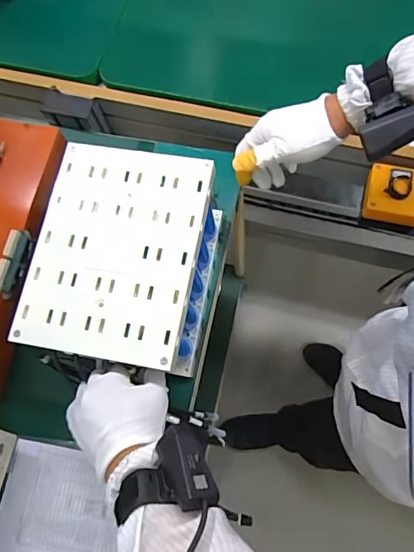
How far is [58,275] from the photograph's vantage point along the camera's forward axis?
0.485 metres

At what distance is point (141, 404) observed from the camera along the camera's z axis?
1.486 ft

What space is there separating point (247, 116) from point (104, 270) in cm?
33.9

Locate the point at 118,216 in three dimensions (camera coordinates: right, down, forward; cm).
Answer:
(-9.7, -6.7, 50.0)

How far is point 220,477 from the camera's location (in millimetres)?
1287

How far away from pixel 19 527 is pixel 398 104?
2.166ft

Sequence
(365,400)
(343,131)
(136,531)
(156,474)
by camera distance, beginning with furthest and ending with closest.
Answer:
1. (365,400)
2. (343,131)
3. (156,474)
4. (136,531)

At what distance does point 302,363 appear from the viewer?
1.370 m

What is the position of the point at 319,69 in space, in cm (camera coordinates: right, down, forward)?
(23.3, -42.3, 89.9)

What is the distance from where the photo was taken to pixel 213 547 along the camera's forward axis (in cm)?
31.8

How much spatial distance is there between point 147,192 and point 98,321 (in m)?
0.153

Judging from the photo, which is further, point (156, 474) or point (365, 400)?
point (365, 400)

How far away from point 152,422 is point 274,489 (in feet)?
3.189

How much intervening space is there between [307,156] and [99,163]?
235 millimetres

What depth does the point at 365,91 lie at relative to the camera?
1.390 ft

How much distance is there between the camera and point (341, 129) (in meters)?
0.456

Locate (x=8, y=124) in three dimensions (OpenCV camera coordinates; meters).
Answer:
(-0.273, -0.210, 0.622)

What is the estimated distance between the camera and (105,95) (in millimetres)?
694

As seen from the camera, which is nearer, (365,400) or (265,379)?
(365,400)

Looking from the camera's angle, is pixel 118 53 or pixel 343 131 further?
pixel 118 53

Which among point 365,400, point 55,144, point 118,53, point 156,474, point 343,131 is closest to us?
point 156,474

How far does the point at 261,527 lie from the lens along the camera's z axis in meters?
1.188

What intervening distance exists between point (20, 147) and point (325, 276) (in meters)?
1.120
